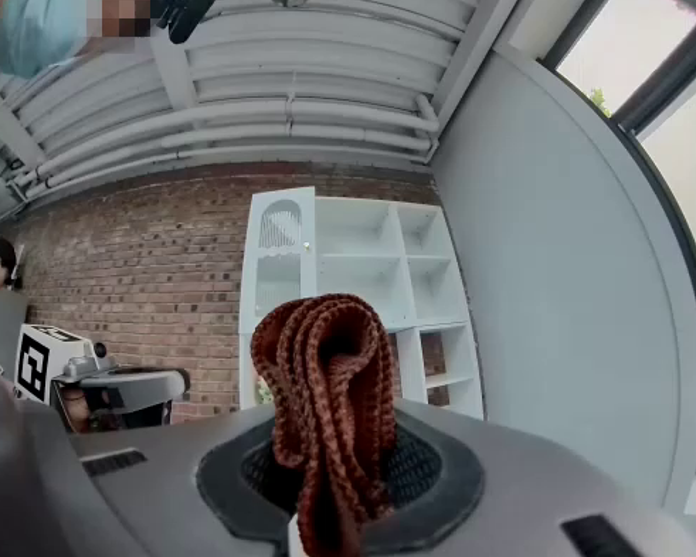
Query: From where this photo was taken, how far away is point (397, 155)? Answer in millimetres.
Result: Roughly 1516 millimetres.
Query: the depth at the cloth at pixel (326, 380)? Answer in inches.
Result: Roughly 2.6 inches.
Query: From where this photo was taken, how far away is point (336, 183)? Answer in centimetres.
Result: Roughly 150.4 centimetres.
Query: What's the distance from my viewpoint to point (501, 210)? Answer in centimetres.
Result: Roughly 107.2 centimetres.
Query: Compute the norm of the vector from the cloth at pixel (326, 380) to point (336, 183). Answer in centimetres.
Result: Roughly 161.4 centimetres.
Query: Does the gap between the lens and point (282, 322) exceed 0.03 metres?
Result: Yes.
